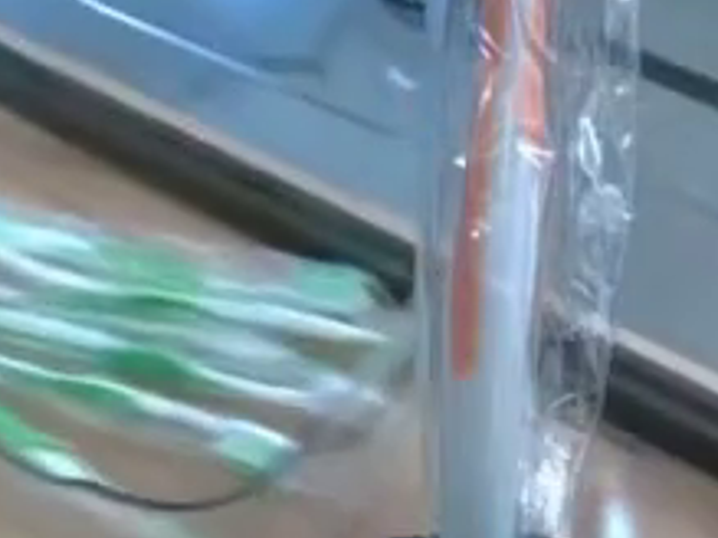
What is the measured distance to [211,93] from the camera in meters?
1.589

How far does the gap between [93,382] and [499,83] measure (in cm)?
30.7

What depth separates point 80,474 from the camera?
1.178 ft

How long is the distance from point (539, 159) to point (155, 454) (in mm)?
293

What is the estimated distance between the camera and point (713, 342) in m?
1.452

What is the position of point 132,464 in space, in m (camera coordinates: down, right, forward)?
(0.067, -0.078, 0.364)

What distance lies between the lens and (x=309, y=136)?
1.548m

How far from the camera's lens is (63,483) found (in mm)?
360

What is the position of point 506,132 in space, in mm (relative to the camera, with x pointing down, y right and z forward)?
(-12, 13, 96)

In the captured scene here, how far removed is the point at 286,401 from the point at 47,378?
8.6 centimetres

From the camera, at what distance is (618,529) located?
352mm

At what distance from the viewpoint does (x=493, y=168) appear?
0.315ft

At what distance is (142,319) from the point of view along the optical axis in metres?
0.395

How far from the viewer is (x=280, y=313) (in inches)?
15.68

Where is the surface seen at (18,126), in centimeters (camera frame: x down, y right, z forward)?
(-6.1, -14.9, 48.1)
